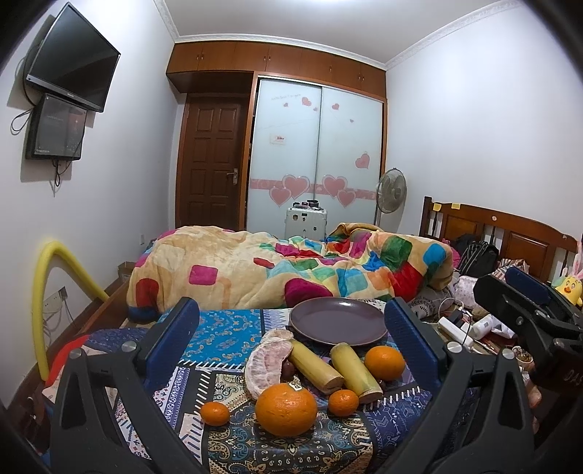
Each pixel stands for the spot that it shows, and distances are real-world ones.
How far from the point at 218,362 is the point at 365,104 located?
2.70 metres

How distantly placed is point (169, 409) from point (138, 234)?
2.08m

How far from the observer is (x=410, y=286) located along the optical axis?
728 mm

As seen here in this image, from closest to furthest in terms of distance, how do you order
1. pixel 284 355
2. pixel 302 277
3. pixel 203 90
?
pixel 284 355 → pixel 302 277 → pixel 203 90

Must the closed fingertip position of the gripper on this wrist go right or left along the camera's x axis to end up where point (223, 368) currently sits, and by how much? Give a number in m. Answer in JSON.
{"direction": "left", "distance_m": 0.102}

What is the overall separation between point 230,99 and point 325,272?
8.816 feet

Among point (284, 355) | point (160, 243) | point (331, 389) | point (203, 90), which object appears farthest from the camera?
point (203, 90)

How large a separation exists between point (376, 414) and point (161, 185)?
9.144 feet

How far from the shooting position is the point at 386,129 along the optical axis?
2.25 metres

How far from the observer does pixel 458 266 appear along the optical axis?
41.87 inches

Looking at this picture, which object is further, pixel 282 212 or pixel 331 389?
pixel 282 212

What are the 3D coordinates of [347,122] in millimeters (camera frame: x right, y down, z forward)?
(610, -1238, 2193)

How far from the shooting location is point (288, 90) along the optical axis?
203.1cm

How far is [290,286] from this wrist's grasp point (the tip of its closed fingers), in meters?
0.53

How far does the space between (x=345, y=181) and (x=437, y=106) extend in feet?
4.20

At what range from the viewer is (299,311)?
0.45m

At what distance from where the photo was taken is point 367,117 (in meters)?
2.21

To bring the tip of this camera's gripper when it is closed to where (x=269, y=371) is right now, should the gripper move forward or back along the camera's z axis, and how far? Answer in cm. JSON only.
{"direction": "forward", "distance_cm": 12.6}

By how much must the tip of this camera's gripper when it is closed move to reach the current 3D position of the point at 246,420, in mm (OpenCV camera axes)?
(-52, 180, 59)

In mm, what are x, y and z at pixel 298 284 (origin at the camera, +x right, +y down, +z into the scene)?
(19, 144, 645)

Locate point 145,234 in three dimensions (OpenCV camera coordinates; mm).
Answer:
(-1503, -7, 1948)

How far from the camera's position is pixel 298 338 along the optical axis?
14.72 inches

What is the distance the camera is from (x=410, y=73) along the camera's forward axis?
1.66m

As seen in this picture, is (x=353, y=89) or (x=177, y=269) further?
(x=353, y=89)

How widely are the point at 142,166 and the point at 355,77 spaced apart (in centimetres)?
249.3

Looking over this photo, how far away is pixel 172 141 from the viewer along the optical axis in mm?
2415

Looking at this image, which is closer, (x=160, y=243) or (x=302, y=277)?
(x=302, y=277)
